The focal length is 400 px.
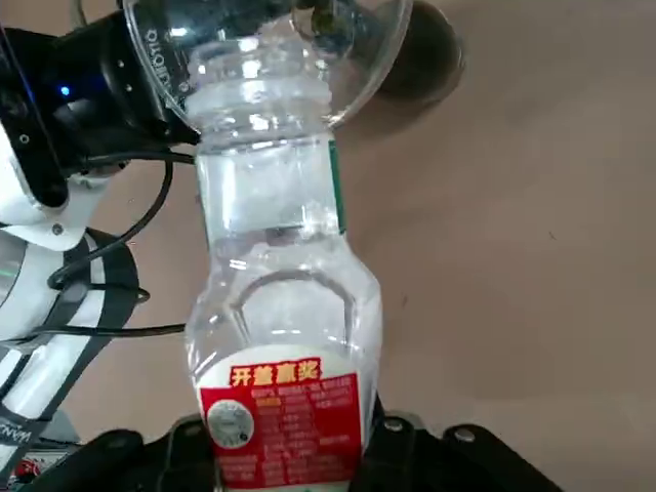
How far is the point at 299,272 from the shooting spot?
10.0 cm

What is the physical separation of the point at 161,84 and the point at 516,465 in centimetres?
19.0

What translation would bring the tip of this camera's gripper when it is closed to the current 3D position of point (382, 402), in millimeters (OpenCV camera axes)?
(96, 197, 489)

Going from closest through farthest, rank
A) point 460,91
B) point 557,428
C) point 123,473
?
1. point 123,473
2. point 460,91
3. point 557,428

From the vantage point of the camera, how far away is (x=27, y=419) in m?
0.283

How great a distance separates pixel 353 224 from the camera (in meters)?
0.561

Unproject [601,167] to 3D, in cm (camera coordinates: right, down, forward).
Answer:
(29.4, -8.7, 42.6)

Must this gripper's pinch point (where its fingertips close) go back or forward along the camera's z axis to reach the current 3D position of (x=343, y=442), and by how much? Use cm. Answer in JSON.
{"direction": "back", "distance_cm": 5.9}

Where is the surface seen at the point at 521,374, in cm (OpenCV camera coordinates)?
(26.2, 17.3, 53.9)

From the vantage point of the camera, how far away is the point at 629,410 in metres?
0.499

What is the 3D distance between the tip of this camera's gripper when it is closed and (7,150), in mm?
158

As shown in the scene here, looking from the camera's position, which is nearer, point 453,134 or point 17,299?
point 17,299

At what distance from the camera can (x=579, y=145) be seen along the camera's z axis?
1.400 ft

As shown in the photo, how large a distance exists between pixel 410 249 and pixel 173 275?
44.5 centimetres

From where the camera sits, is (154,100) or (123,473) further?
(154,100)

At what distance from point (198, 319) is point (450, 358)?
536 mm

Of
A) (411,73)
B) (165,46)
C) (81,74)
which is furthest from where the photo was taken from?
(411,73)

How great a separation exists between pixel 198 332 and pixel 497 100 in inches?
17.70

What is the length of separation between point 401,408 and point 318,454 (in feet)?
1.936

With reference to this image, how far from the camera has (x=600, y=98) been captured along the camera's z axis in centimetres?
40.7

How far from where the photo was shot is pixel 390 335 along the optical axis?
0.597 metres

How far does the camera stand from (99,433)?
3.425 feet

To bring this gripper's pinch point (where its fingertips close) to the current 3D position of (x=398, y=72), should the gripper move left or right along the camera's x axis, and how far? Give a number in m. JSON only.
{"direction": "right", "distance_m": 0.066}

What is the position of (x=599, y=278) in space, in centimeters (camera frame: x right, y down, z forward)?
(31.7, 3.6, 46.2)

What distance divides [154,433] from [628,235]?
3.331ft

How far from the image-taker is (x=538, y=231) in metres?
0.471
